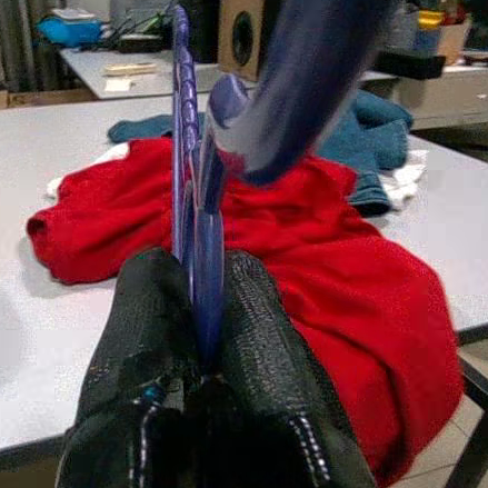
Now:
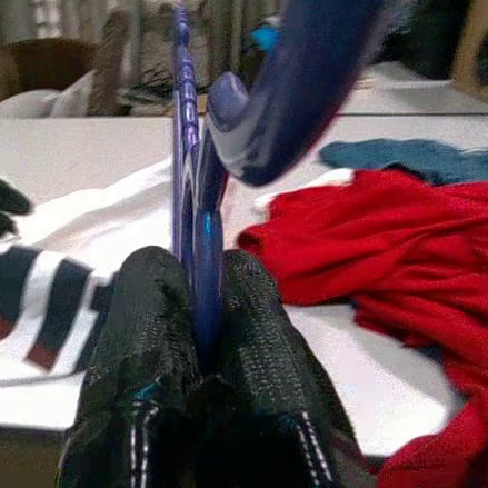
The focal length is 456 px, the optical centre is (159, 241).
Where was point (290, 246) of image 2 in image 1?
[77, 223]
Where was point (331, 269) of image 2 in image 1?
[119, 238]
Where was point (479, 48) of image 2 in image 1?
[233, 34]
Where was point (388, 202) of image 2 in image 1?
[163, 167]
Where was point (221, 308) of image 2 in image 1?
on the gripper
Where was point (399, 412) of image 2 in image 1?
hidden
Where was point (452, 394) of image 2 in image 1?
hidden
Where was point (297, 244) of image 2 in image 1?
[84, 219]
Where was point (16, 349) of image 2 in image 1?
out of view
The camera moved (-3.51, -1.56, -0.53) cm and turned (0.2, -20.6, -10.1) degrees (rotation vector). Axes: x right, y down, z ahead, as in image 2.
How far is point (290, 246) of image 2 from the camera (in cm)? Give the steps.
Same point in image 1: (77, 223)
Lens distortion: small
Without the rotation = (77, 223) rotated by (-0.2, 20.6, 10.1) degrees = (246, 225)
Disparity in x = 246 − 290 = -44 px
Pixels from centre = 246 − 159 = 87 px
Depth = (focal length × move right − pixels from centre × move ahead) / disparity = (456 × (-3.51) − 87 × (-0.53)) / (-44) = (-1600.56 − (-46.11)) / (-44) = -1554.45 / (-44) = 35.3 cm
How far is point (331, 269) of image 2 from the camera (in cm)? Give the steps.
Same point in image 1: (119, 238)
Lens distortion: small
Without the rotation = (119, 238) rotated by (-0.2, 20.6, 10.1) degrees = (286, 247)
Disparity in x = 286 − 331 = -45 px
Pixels from centre = 286 − 159 = 127 px
Depth = (focal length × move right − pixels from centre × move ahead) / disparity = (456 × (-3.51) − 127 × (-0.53)) / (-45) = (-1600.56 − (-67.31)) / (-45) = -1533.25 / (-45) = 34.1 cm
